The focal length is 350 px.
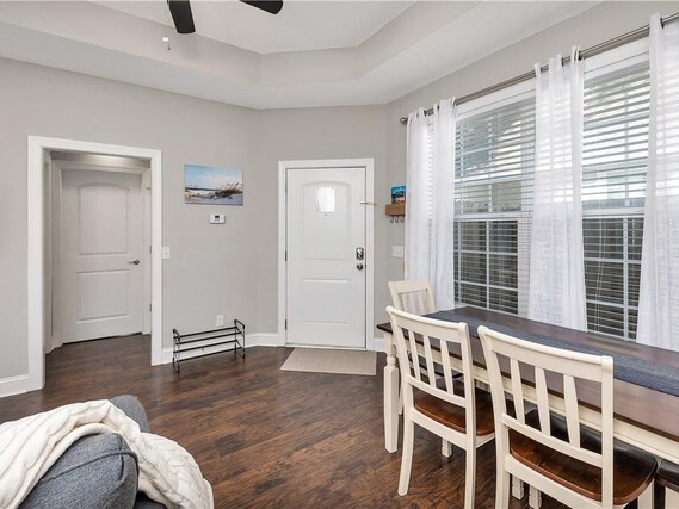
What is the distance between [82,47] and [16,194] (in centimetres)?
124

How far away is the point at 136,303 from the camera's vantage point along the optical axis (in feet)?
14.4

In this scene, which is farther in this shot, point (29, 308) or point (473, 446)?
point (29, 308)

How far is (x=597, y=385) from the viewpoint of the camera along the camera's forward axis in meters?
1.29

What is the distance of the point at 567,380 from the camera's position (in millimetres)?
1150

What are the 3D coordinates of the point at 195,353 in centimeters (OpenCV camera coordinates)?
(-146, 100, 352)

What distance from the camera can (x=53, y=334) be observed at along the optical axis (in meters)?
3.73

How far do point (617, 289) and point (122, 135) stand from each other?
3.92m

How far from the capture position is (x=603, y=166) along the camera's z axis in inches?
82.1

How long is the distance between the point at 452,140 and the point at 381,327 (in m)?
1.75

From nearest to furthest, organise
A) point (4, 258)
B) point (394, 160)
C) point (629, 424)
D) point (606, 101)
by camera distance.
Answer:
point (629, 424)
point (606, 101)
point (4, 258)
point (394, 160)

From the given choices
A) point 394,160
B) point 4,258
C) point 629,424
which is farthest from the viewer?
point 394,160

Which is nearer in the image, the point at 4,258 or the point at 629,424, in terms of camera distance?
the point at 629,424

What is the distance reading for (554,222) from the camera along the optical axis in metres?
2.20

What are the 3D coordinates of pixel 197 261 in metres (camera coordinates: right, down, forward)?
(-1.44, 0.07, 3.55)

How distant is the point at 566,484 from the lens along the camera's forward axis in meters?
1.21

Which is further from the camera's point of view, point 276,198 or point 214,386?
point 276,198

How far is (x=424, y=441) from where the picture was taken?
2.15 m

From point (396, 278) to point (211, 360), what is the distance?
2041mm

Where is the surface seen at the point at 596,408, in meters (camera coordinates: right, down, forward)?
(0.82, 0.49, 1.14)

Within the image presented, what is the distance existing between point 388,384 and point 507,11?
2.39 metres

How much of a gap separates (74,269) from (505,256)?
175 inches

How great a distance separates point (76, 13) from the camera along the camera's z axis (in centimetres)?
243
